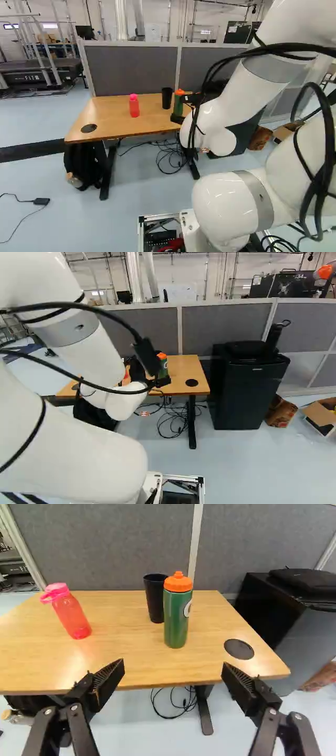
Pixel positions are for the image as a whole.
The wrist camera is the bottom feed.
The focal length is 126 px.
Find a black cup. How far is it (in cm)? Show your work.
Location: (154, 598)
Endpoints: (151, 621), (156, 573)
Size in the image = sqrt((156 - 151)**2 + (621 - 573)**2) = 48 px
True size ~ 17.1 cm
Distance = focal length * true size / size in the image = 126 * 17.1 / 48 = 44.9 cm
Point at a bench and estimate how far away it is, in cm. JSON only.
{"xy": [131, 664], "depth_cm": 34.5}
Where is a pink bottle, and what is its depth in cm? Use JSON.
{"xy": [72, 615], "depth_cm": 36.1}
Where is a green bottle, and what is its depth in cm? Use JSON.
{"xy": [176, 620], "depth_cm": 32.8}
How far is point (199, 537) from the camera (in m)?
0.636
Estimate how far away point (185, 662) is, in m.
0.356
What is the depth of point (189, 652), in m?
0.385
